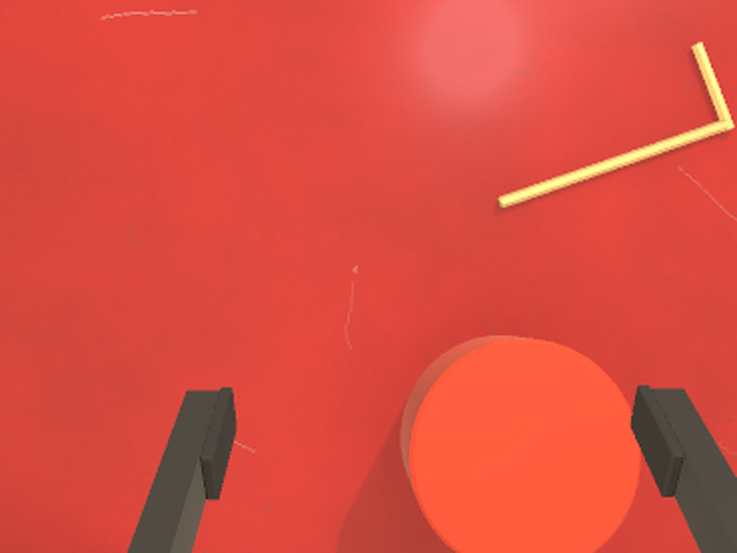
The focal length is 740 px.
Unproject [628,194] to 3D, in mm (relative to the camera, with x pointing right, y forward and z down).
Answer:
(70, 198, -22)

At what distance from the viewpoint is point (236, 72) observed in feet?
0.645

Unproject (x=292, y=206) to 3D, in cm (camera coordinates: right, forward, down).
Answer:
(-2.0, 19.5, -1.8)

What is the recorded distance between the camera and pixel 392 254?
0.195m

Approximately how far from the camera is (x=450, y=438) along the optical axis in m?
0.165

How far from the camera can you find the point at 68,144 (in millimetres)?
194

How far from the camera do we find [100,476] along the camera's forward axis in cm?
19.0

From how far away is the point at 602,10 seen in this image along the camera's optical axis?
0.201 m

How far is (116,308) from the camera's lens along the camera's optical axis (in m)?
0.192

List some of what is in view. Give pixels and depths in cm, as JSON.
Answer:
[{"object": "cylinder", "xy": [520, 454], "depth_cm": 16.6}, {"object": "hex key", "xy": [640, 152], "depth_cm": 19.6}]

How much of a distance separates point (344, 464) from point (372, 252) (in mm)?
55

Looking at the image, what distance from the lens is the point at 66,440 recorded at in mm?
190
